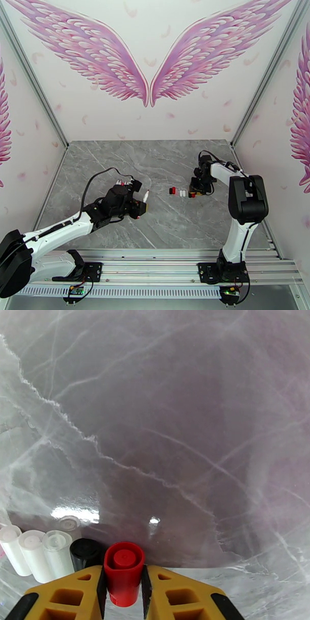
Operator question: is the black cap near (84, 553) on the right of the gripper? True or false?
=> False
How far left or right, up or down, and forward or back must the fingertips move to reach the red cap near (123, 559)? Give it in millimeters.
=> Go 2 millimeters left, 12 millimeters up and 1 millimeter back.
